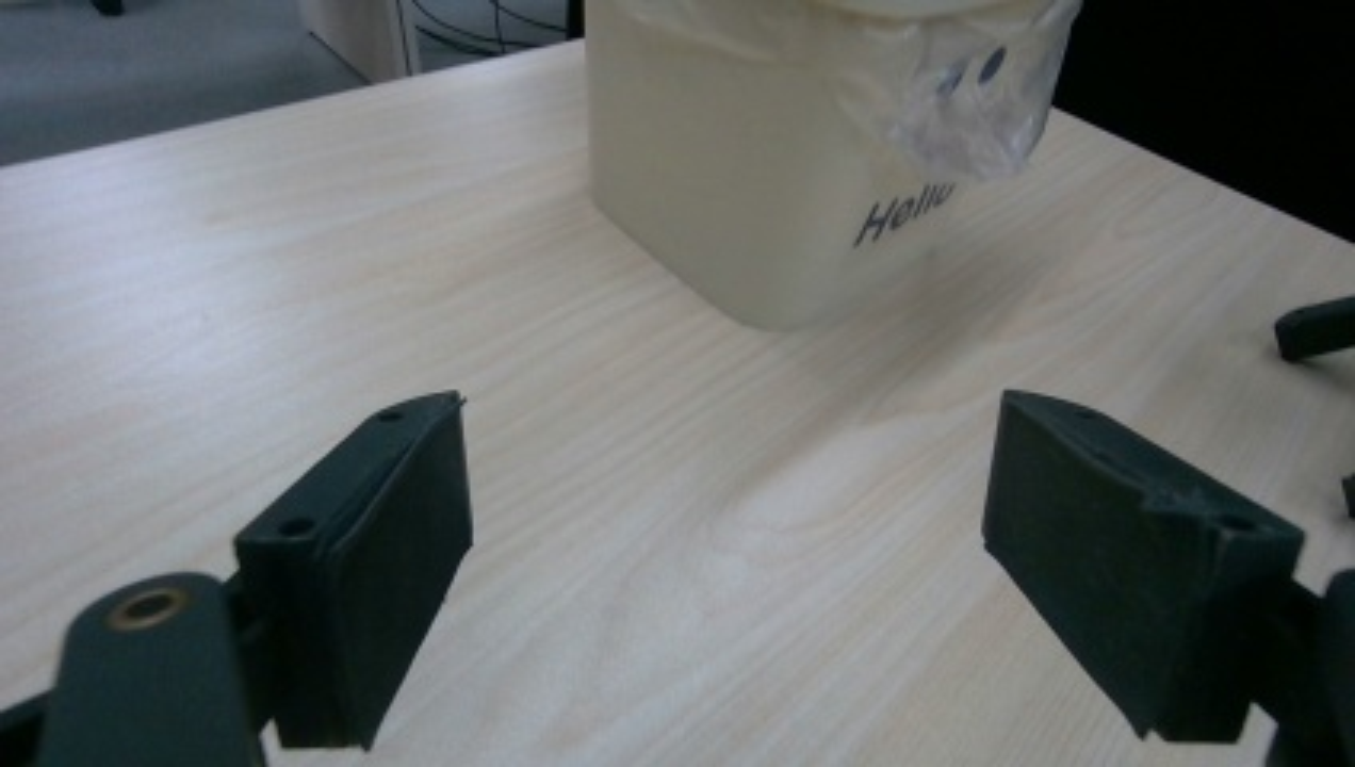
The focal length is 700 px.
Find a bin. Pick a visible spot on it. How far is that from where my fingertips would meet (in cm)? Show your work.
Where the fingertips would meet: pixel (736, 429), depth ≈ 11.4 cm
Bin: pixel (803, 119), depth ≈ 22.6 cm
Forward = object depth − fingertip depth = 22.6 − 11.4 = 11.2 cm
Right of the fingertips ≈ 3.1 cm
Down from the fingertips ≈ -9.4 cm
Total distance = √(forward² + right² + down²) = √(11.2² + 3.1² + (-9.4)²) = 14.9 cm
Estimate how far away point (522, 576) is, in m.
0.210
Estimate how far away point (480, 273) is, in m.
0.301
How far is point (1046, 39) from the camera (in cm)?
24.7
